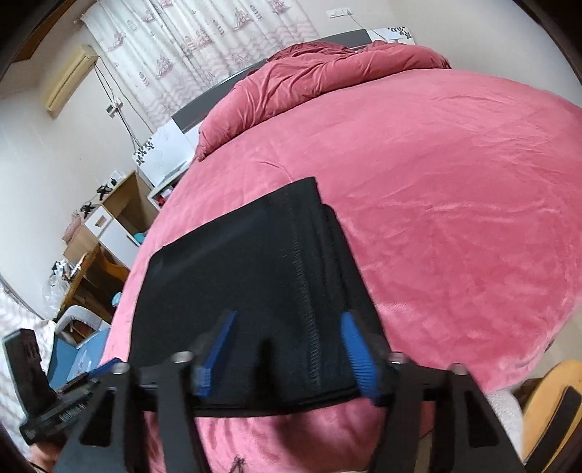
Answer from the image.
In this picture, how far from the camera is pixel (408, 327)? 5.7 in
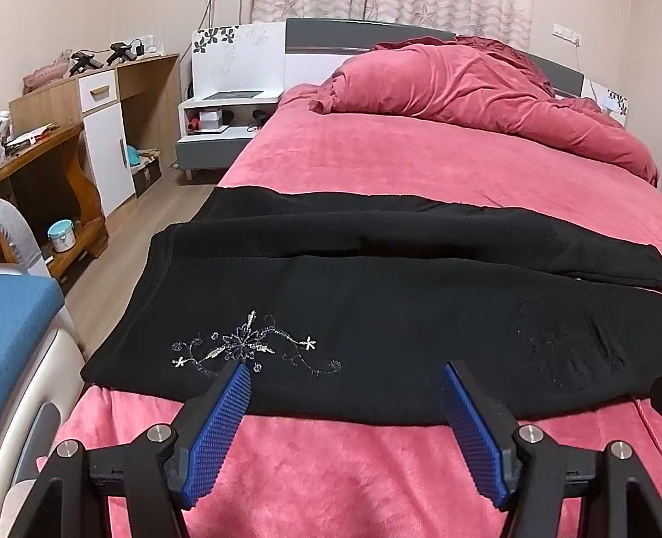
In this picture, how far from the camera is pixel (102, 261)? 46.3 in
